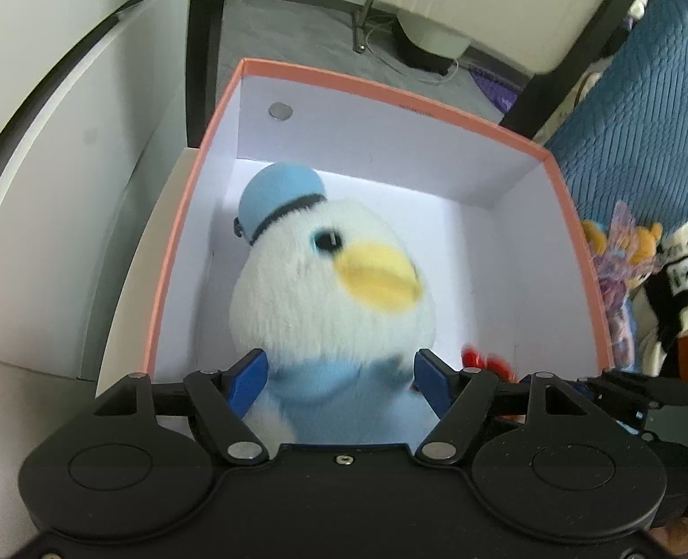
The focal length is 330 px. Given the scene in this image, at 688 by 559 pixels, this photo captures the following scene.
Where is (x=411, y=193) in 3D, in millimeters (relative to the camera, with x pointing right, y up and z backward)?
(73, 93, -357)

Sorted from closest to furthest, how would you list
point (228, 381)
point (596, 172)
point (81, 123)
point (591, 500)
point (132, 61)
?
point (591, 500), point (228, 381), point (81, 123), point (132, 61), point (596, 172)

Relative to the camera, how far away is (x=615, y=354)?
1.221ft

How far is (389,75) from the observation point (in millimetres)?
1668

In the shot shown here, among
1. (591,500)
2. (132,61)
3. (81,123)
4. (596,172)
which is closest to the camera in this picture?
(591,500)

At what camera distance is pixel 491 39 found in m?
0.235

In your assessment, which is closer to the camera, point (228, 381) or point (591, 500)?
point (591, 500)

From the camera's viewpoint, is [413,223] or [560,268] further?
[413,223]

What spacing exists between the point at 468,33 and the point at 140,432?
13.90 inches

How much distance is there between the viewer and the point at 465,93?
184.2 cm

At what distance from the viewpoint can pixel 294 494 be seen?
51 mm

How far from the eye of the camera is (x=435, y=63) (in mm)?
1775

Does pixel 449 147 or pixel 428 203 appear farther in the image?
pixel 428 203

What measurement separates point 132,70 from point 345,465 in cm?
37.3

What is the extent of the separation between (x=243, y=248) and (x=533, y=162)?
311mm

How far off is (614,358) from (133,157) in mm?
703

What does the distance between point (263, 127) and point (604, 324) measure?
34.7 cm

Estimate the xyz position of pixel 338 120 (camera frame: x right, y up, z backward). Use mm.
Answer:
(-5, 143, -282)

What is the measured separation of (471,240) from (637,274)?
0.910 feet

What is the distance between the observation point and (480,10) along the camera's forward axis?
0.696 feet

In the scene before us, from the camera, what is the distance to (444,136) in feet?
0.983

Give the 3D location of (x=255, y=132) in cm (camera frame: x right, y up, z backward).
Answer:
(-8.1, 13.5, -28.6)

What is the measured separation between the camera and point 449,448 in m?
0.063
